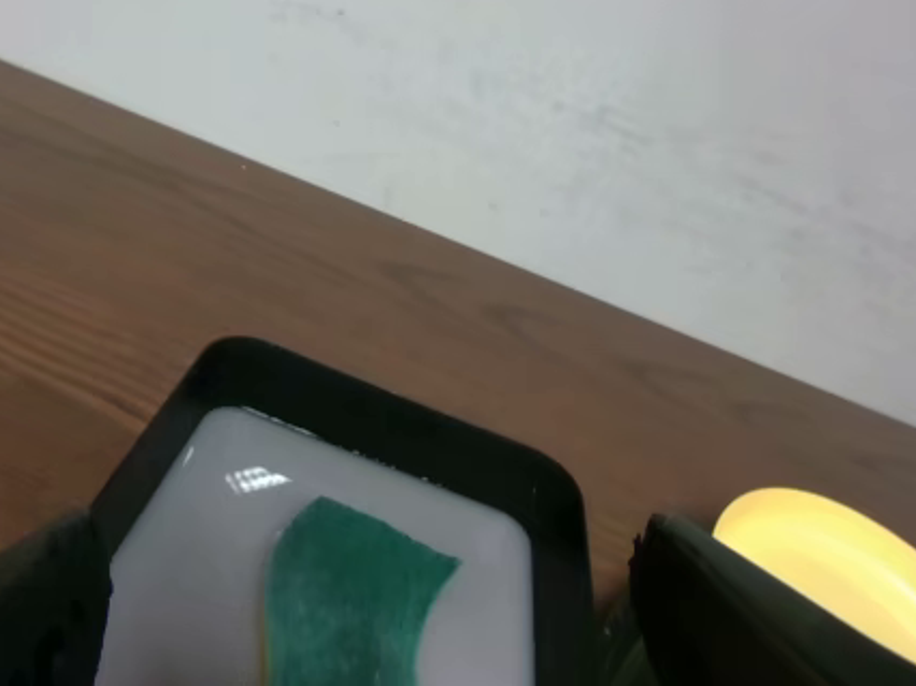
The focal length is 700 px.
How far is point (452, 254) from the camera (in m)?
0.591
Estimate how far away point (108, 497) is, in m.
0.244
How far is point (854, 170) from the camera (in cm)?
52.4
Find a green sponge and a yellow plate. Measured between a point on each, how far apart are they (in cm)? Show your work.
Green sponge: at (355, 579), depth ≈ 25.3 cm
Yellow plate: at (809, 538), depth ≈ 36.5 cm
Difference across the image ≈ 23.8 cm
Depth difference = 36.5 - 25.3 = 11.2 cm
Distance = sqrt(difference across the image^2 + depth difference^2) = sqrt(23.8^2 + 11.2^2) = 26.3 cm
